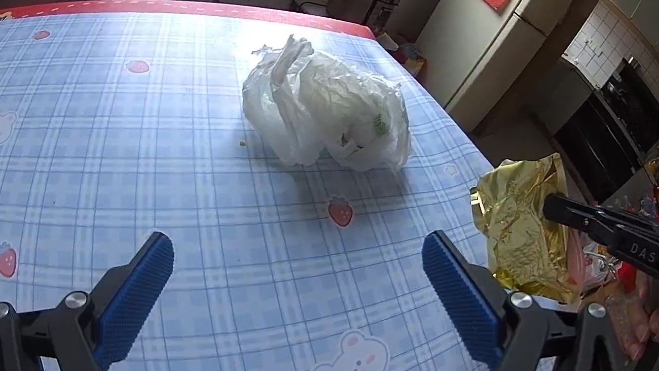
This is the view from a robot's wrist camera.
Work out how far the wrapper located at [527, 245] is from the camera's viewpoint.

199 mm

Looking at the picture, what's the actual width of the white plastic bag located at [305, 99]?

99 mm

Estimate how far from the lens the white plastic bag located at [305, 99] is.

261 mm

